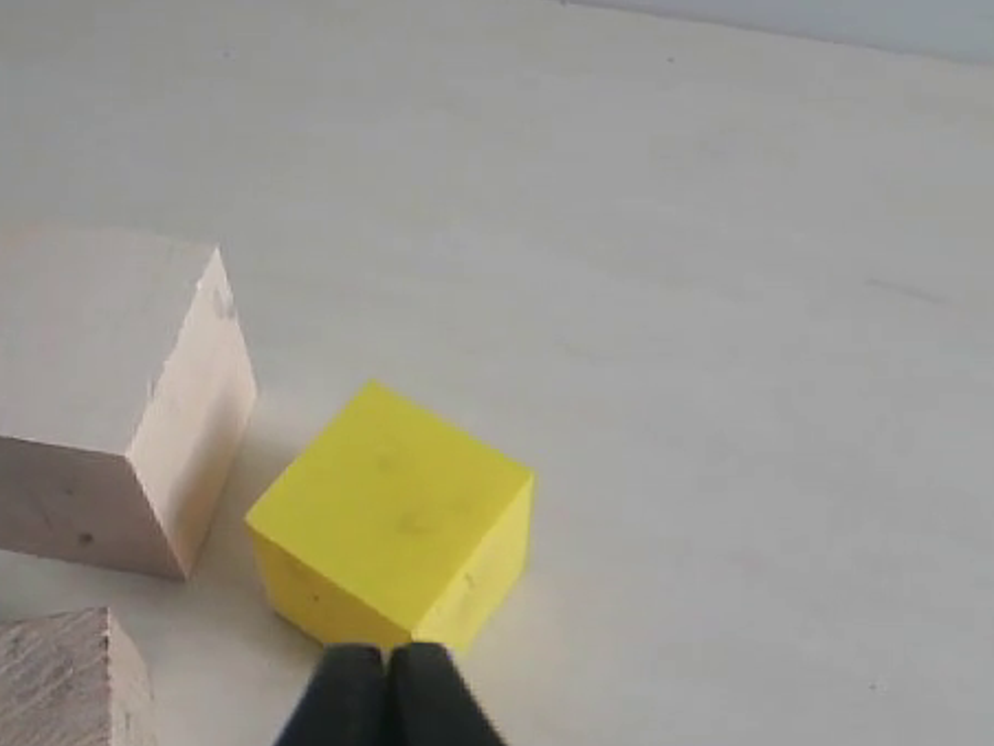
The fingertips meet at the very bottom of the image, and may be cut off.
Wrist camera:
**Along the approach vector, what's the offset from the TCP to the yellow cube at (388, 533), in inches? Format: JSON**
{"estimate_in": 6.7}

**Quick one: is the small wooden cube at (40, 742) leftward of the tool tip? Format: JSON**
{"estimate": true}

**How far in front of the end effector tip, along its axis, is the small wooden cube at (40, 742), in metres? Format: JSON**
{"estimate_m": 0.136}

